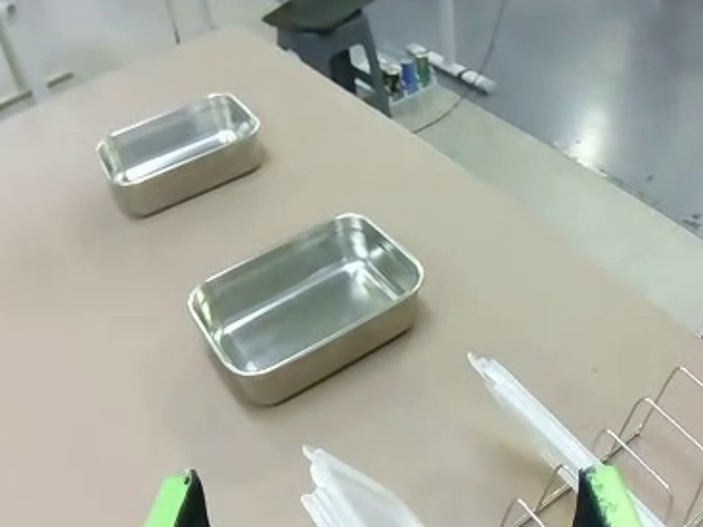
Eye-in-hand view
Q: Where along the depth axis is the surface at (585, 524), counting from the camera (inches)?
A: 4.8 in
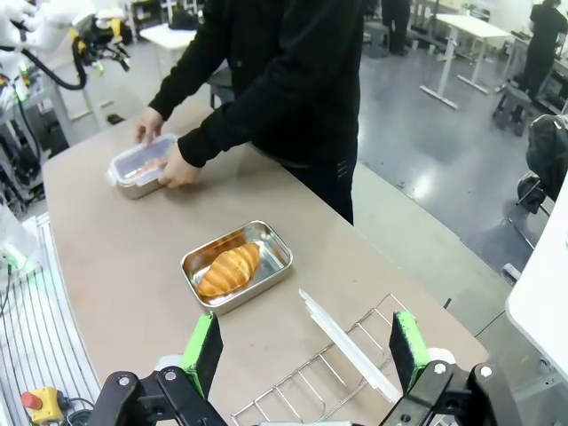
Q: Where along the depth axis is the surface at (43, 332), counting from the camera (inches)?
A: 24.6 in
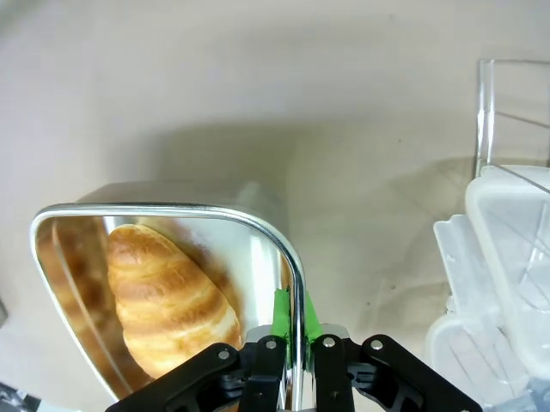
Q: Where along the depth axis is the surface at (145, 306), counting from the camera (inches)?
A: 5.4 in
